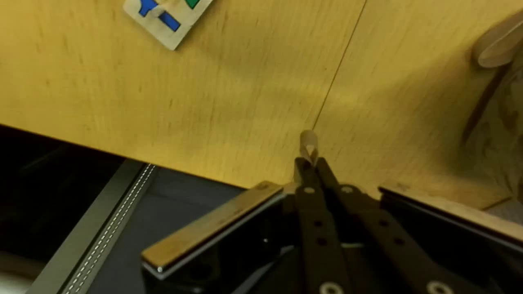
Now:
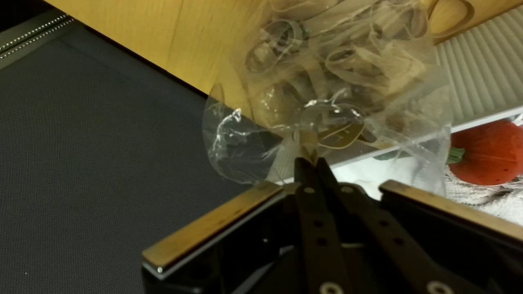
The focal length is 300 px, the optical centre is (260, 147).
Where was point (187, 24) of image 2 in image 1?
hidden
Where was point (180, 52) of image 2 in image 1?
hidden
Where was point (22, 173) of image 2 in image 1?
out of view
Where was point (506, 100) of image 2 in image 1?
out of view
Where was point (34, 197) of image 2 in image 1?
out of view
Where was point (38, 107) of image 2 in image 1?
out of view
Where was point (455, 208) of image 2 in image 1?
on the gripper
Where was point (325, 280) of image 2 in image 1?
on the gripper
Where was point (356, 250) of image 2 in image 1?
on the gripper
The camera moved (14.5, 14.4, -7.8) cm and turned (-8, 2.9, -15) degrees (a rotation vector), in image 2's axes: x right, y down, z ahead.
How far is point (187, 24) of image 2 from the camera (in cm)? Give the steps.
Match in image 1: hidden, so can't triangulate
Estimated depth ≈ 41.2 cm
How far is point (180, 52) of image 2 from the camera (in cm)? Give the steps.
Match in image 1: hidden, so can't triangulate
Estimated depth ≈ 44.9 cm
